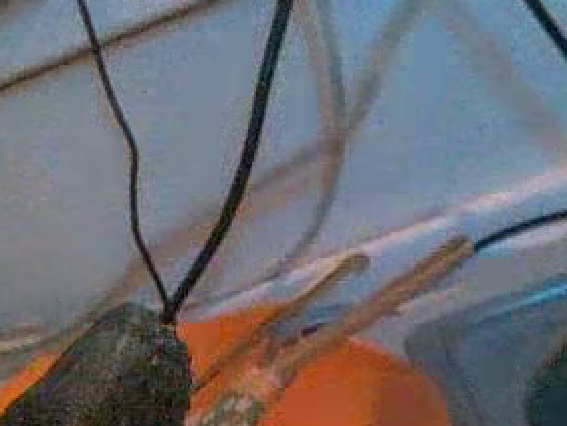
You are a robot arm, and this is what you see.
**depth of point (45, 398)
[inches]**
3.1 inches.

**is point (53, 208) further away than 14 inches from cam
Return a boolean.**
True

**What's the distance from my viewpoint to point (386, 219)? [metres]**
0.479 metres.

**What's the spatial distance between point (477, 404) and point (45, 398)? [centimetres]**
29.0 centimetres.

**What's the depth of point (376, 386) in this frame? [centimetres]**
35.5 centimetres.

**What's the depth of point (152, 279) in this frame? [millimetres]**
475 millimetres.

